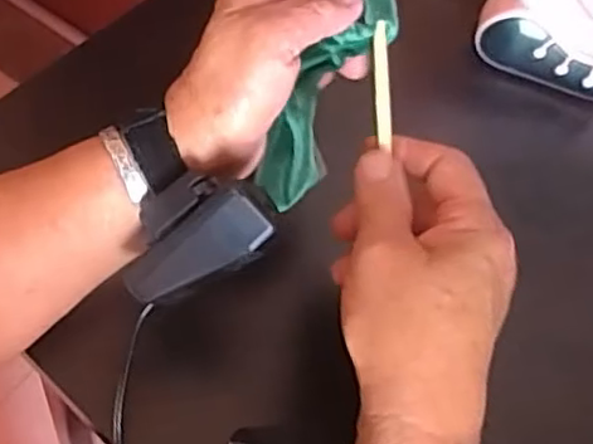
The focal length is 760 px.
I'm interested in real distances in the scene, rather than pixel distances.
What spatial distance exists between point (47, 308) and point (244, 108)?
131 mm

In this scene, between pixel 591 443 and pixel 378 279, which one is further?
pixel 591 443

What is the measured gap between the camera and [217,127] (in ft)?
1.09

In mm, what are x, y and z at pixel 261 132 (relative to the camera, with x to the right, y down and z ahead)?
(-17, -40, 344)

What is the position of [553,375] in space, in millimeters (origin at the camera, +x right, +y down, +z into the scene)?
(123, 75, 412)

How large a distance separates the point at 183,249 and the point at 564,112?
297mm

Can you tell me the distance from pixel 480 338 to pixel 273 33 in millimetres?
147

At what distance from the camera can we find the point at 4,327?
33.6 centimetres

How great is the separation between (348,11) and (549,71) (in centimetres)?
19.3

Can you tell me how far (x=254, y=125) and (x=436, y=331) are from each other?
0.11 m

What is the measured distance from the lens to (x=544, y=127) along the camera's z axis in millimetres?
510

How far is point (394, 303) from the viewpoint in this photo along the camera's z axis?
0.31m

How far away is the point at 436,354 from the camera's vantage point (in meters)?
0.30

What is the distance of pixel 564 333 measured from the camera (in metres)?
0.43

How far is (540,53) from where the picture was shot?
492 millimetres

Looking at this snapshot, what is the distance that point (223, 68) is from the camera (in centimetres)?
33.0

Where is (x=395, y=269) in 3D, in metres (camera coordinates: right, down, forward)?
(0.037, 0.018, 0.312)

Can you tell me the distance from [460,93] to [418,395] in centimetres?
25.9

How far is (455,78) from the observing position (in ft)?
1.66
